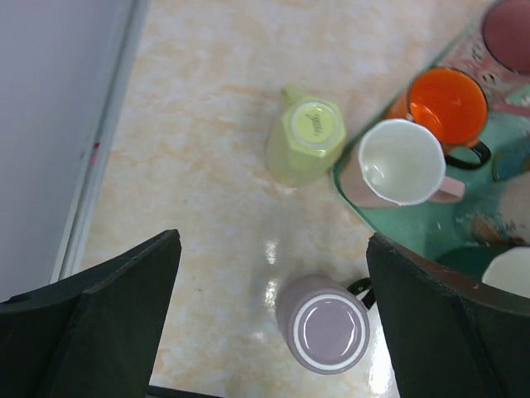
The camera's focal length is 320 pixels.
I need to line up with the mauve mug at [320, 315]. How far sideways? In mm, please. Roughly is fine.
48 right
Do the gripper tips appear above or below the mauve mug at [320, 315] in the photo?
above
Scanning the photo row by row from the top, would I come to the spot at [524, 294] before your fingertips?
no
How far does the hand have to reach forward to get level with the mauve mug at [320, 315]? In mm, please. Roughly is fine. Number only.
33
